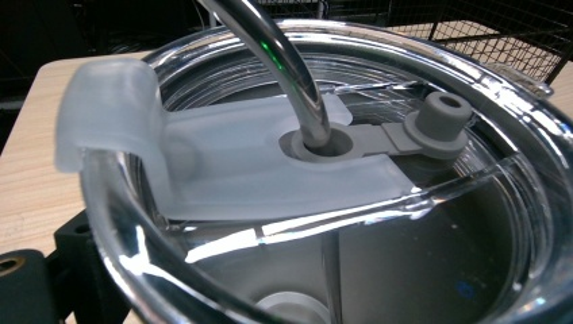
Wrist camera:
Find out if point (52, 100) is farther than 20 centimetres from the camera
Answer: yes
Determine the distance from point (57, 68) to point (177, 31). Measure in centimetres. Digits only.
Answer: 146.6
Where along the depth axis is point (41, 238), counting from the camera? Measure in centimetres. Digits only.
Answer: 20.9
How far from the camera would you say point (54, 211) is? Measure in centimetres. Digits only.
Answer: 22.6
